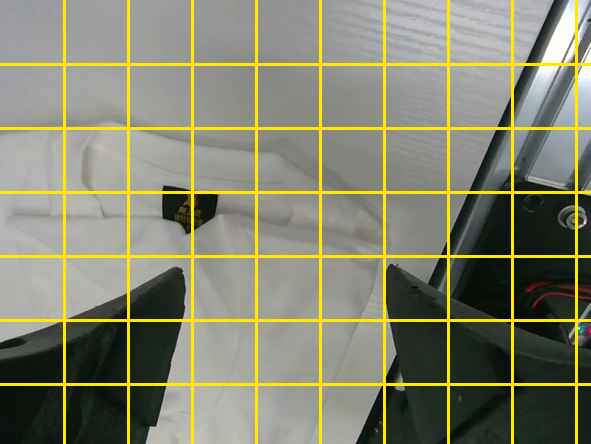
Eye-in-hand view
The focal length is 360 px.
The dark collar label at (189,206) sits 12.5 cm from the gripper's fingertips.
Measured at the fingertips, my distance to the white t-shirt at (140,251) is 16.5 cm.
